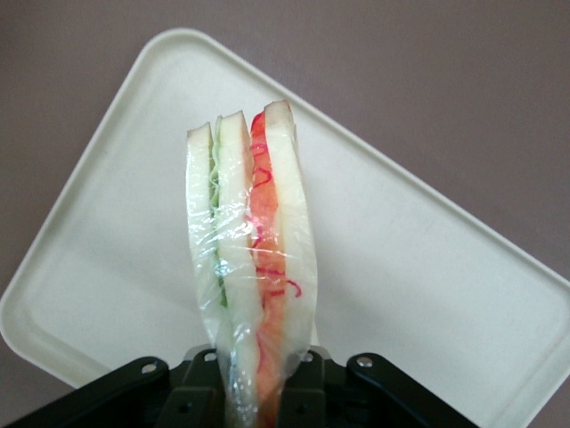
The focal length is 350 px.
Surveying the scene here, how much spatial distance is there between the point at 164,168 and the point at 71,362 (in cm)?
16.5

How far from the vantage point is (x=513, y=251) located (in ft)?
0.818

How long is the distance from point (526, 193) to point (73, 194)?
0.325 metres

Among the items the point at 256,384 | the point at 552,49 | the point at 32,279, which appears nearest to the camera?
the point at 256,384

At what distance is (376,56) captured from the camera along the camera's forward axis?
0.235 meters

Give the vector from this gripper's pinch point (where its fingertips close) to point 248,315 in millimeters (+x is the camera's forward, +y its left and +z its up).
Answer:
(-55, 0, 22)

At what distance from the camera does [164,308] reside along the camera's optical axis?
0.259 m

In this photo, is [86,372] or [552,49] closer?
[552,49]

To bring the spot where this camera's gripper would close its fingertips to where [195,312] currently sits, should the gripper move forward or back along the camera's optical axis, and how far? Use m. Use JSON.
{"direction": "forward", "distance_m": 0.095}

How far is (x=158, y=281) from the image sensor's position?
10.09 inches

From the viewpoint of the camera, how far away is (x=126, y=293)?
0.258 meters

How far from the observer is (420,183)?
0.242 metres

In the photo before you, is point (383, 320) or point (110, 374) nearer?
point (110, 374)

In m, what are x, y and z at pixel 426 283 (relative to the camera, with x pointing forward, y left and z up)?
(0.254, -0.102, -0.047)

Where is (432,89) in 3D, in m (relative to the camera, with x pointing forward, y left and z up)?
(0.238, -0.100, 0.089)

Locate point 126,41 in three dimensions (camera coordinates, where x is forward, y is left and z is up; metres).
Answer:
(0.237, 0.111, 0.122)

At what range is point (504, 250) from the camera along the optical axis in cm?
25.1

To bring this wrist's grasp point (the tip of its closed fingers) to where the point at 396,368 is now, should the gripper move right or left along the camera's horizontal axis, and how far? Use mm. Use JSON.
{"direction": "right", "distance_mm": 47}

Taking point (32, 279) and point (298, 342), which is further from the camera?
point (32, 279)

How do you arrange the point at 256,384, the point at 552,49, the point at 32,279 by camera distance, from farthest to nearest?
the point at 32,279
the point at 552,49
the point at 256,384

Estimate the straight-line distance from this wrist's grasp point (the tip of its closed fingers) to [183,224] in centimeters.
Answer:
11.8

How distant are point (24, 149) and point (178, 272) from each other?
0.462 feet

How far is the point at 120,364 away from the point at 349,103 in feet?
0.847

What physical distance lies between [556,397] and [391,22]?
0.302 meters

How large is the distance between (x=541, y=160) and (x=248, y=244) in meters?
0.237

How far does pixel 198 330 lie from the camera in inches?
10.25

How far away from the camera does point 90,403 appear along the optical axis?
3.69 inches
